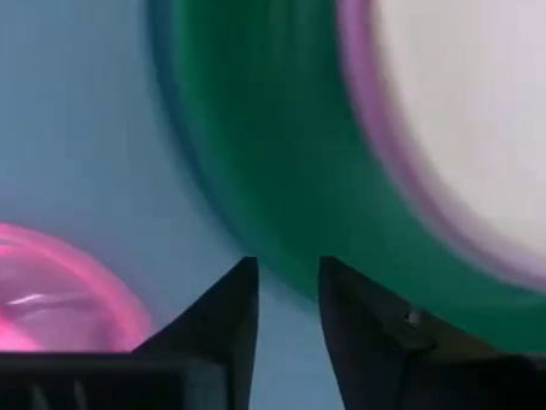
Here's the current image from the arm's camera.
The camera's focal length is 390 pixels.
Q1. If I'm looking through this camera, how far away is the spot at (x=444, y=121)? Report lengths in millimetres. Digits only.
A1. 150

Q2. Can you tell if the spot at (x=215, y=158) is more than 70 mm away from the camera? (yes/no)
A2. Yes.

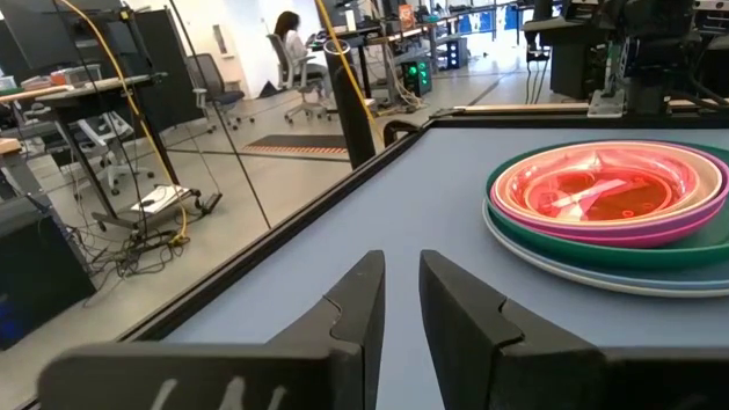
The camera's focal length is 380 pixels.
Q3. If I'm looking through this camera, how far away is the spot at (x=113, y=319)? Report lengths in millimetres. Digits only.
A3. 1884

Q4. Can you tell if the spot at (x=294, y=202) is more than 5000 mm away from the camera? (yes/no)
A4. No.

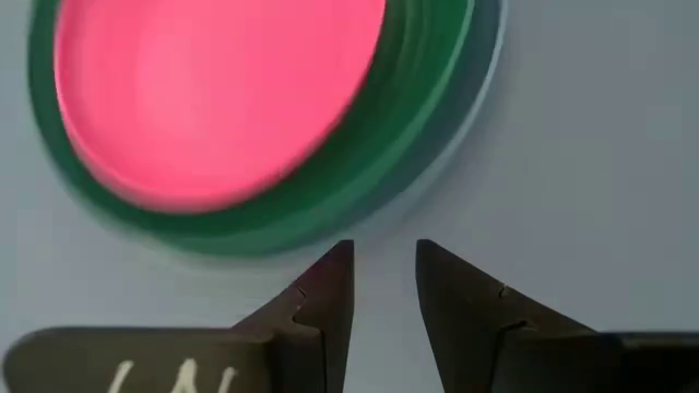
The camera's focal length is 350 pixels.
Q5. If I'm looking through this camera, how far away is the spot at (x=52, y=241)? Report lengths in millimetres. Digits only.
A5. 232

Q6. Can you tell if the spot at (x=40, y=273) is more than 100 mm away from the camera? (yes/no)
A6. Yes.

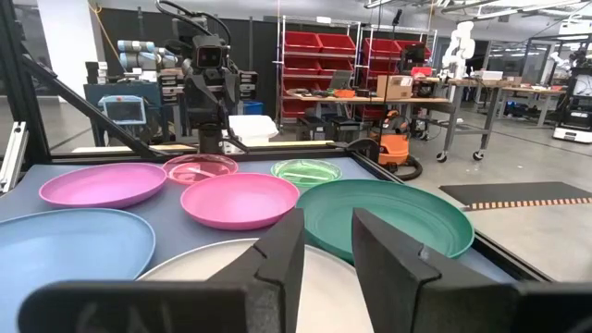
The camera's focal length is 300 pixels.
Q7. If I'm looking through this camera, how far away is the spot at (x=392, y=201)? Report lengths in millimetres. Digits only.
A7. 519

Q8. Can you tell if the spot at (x=480, y=210) is more than 1000 mm away from the camera? (yes/no)
A8. Yes.

